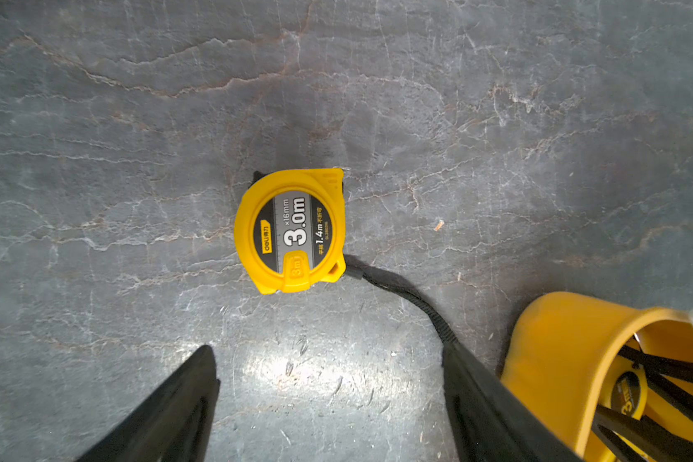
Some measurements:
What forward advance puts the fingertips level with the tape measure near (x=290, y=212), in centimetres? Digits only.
6.0
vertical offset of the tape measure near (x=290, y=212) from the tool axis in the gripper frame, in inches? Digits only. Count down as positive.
-0.9
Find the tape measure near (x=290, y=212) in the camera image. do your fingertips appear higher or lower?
lower
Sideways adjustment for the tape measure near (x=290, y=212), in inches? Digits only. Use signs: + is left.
0.7
